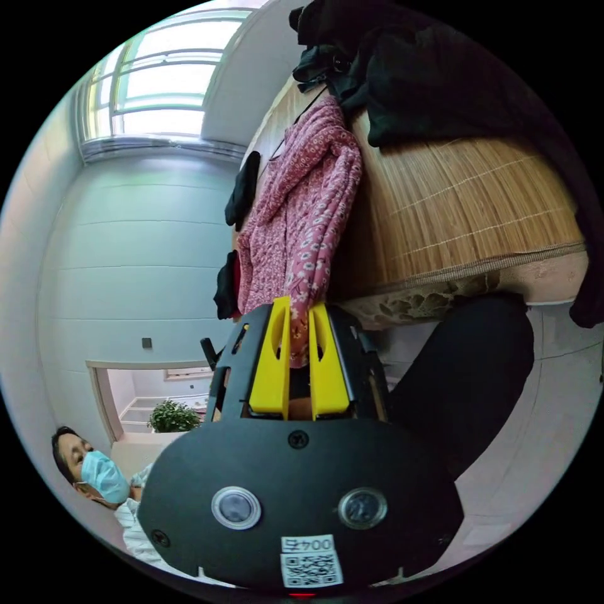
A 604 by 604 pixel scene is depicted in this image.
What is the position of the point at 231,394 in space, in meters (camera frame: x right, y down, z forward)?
(-0.029, 0.034, 0.063)

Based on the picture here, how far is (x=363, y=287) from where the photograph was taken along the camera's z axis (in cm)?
28.5

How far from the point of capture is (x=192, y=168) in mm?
1763

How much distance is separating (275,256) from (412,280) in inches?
17.03

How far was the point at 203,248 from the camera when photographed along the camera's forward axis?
1990mm

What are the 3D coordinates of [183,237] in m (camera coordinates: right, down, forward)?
(-1.537, -0.905, 1.835)

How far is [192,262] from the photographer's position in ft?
6.290

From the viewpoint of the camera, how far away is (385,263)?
257 millimetres

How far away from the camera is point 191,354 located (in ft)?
6.255

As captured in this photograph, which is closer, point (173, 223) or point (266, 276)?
point (266, 276)

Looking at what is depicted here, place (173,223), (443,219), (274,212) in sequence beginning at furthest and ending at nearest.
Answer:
(173,223) → (274,212) → (443,219)

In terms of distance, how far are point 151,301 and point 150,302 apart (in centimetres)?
2.2

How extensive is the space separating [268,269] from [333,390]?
0.581 m

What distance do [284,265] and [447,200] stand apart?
43.2 centimetres

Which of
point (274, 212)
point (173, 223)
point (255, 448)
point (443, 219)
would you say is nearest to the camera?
point (255, 448)

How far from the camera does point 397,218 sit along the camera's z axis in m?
0.236

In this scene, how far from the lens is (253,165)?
0.899 meters

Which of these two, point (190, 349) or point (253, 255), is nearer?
point (253, 255)

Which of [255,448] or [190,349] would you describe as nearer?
[255,448]

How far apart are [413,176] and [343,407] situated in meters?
0.324

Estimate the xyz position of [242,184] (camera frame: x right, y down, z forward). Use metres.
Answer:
(-0.395, -0.796, 0.927)

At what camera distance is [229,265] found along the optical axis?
1095 mm

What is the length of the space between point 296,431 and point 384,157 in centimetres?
40.0
